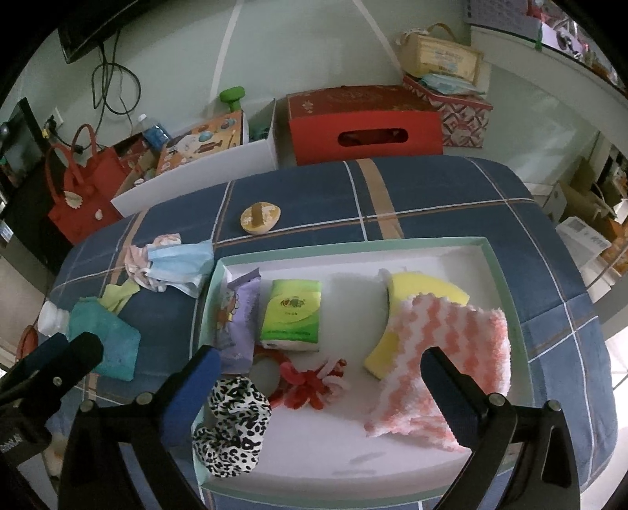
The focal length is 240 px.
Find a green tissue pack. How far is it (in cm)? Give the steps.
Pixel: (293, 310)
Endpoints: (265, 313), (319, 315)
Apparent size = √((319 − 265)² + (315 − 313)²) = 54 px
Real size ≈ 4.6 cm
Depth = focal length × real size ÷ apparent size = 240 × 4.6 ÷ 54 = 20.4 cm
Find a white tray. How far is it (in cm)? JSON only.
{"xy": [319, 459], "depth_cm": 16.2}
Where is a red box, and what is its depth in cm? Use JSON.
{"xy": [367, 121], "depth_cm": 40.7}
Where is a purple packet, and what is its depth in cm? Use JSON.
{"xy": [236, 317], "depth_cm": 19.6}
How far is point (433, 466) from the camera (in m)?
0.142
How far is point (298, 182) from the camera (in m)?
0.353
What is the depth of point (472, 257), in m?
0.229
